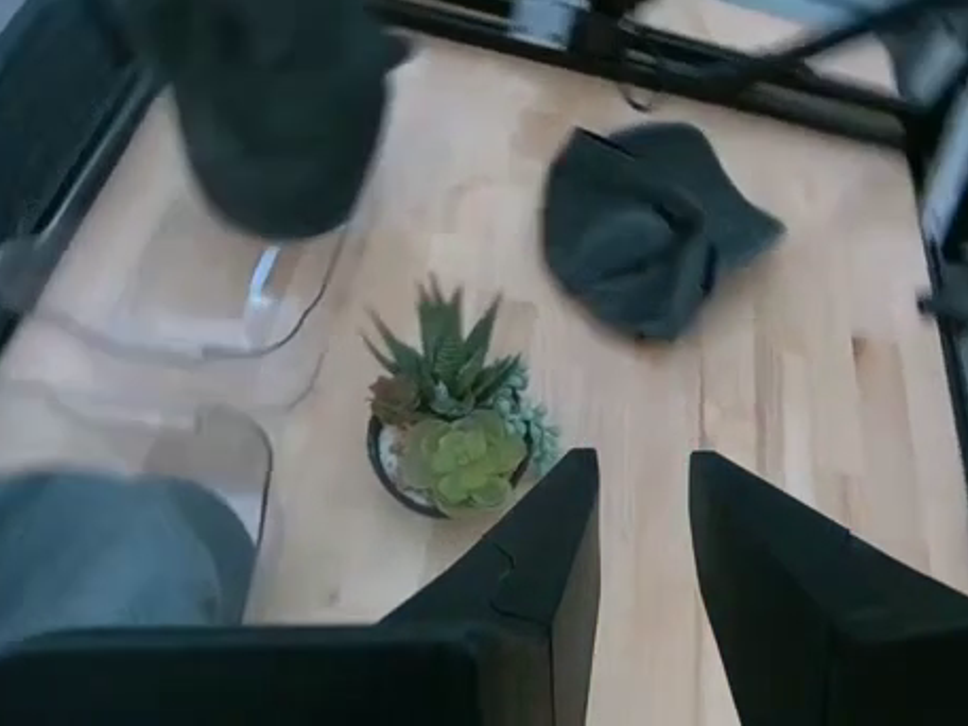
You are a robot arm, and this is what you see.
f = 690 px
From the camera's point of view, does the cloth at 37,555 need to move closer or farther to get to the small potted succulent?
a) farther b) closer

a) farther

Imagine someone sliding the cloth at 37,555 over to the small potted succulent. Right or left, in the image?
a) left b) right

b) right

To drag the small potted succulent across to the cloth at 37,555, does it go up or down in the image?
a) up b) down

b) down

